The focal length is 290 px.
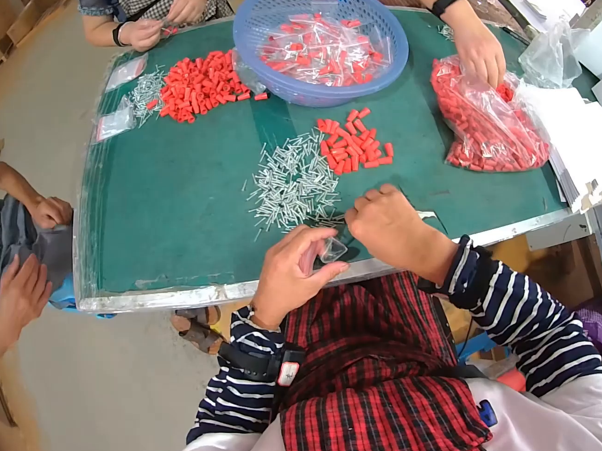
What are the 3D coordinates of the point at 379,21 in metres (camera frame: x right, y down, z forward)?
(0.126, -0.367, 0.402)

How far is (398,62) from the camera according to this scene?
376 mm

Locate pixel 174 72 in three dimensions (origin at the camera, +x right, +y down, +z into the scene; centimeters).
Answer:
(-25.6, -28.7, 45.4)

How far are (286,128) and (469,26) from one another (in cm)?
37.6

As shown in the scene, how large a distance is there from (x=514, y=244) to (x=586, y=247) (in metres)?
0.43

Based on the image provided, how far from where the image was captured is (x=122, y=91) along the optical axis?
0.47m

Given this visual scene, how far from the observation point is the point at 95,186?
42.5 cm

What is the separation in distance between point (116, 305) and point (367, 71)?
21.93 inches

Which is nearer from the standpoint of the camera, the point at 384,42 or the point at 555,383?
the point at 555,383

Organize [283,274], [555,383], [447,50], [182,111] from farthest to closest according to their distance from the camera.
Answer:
[447,50], [182,111], [283,274], [555,383]

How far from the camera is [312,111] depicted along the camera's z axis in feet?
1.46

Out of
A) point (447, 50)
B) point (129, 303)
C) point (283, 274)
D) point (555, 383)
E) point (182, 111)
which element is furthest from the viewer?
point (447, 50)

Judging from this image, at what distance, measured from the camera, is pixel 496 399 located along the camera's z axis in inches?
7.30

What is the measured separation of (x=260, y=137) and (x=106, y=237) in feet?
1.04

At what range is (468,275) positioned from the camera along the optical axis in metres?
0.25

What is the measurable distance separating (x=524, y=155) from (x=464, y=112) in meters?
0.14

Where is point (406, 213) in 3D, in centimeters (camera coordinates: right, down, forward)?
(11.5, -1.3, 29.8)

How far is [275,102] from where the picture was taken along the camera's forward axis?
1.473 ft

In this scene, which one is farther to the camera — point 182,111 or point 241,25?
point 182,111

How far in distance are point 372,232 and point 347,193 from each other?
0.12 meters

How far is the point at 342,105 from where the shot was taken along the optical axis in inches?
17.54

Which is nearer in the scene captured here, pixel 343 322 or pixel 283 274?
pixel 283 274

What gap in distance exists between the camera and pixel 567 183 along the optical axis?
364mm
